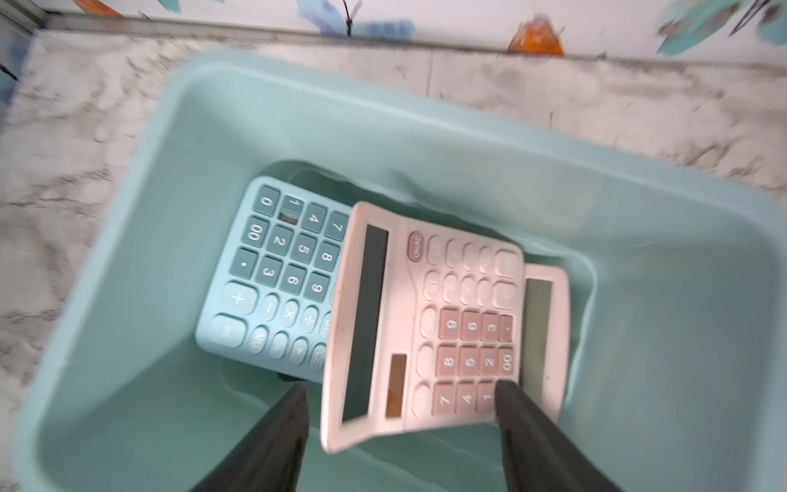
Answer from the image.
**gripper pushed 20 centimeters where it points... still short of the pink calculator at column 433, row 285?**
Nope

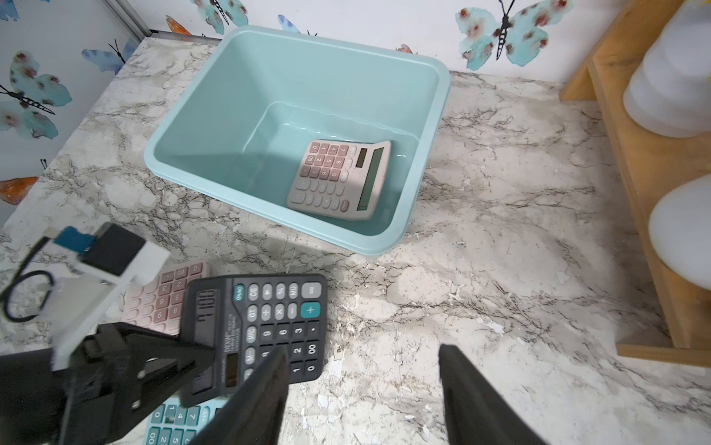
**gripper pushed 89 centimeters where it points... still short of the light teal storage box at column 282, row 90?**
Nope

